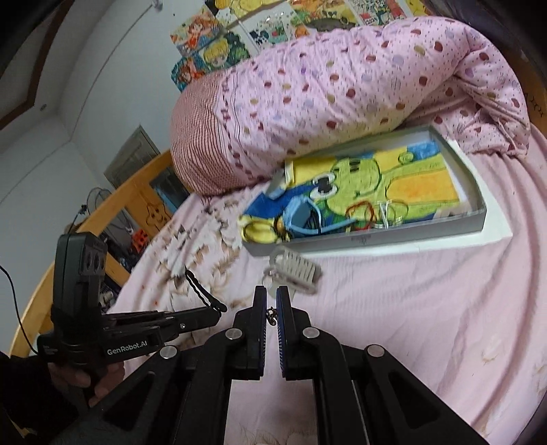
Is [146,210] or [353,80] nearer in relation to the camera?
[353,80]

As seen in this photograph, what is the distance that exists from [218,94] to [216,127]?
4.04 inches

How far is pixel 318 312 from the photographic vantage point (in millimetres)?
213

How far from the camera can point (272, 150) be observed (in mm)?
397

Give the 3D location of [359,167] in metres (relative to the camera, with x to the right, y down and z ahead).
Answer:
(0.169, -0.134, 0.355)

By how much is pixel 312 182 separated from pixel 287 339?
1.215 feet

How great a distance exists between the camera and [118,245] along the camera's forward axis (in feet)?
5.58

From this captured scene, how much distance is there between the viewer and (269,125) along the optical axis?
361 mm

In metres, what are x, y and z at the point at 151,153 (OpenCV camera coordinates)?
(-0.917, -0.659, 1.343)

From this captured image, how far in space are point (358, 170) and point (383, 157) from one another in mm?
59

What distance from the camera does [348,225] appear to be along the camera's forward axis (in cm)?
27.0

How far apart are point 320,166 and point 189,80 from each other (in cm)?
108.0

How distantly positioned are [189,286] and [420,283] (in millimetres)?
359

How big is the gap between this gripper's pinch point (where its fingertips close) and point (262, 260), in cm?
19.2

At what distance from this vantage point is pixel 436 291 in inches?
5.93

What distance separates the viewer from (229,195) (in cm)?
59.0

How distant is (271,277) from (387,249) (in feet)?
0.51

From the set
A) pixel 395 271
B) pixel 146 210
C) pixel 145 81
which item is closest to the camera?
pixel 395 271

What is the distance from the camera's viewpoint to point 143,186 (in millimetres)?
562

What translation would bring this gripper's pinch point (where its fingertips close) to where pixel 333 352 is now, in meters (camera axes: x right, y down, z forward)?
(0.022, 0.004, -0.065)

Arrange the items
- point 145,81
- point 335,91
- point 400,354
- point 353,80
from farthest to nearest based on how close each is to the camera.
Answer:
point 145,81
point 335,91
point 353,80
point 400,354

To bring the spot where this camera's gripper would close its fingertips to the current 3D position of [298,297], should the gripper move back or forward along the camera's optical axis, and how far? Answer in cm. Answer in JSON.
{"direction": "forward", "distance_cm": 11.2}

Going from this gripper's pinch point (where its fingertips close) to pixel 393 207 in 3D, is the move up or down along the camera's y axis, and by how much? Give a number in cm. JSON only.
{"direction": "up", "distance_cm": 8.0}

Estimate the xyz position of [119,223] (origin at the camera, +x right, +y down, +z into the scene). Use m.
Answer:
(-1.552, -0.161, 1.765)

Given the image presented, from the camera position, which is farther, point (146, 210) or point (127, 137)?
point (127, 137)

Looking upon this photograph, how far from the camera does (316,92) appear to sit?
302 millimetres

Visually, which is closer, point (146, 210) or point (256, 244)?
point (256, 244)
